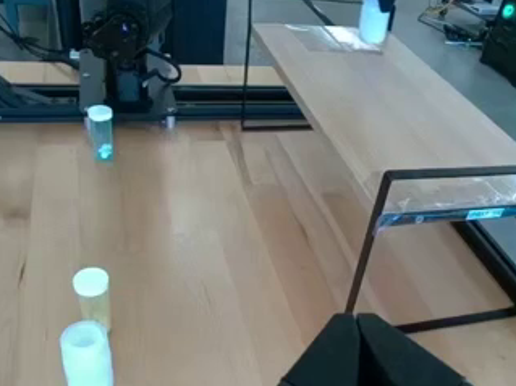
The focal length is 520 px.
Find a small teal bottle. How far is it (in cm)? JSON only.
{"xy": [101, 113], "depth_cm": 60.9}
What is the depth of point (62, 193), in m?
0.581
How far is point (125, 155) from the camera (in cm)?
65.8
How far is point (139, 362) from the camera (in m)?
0.431
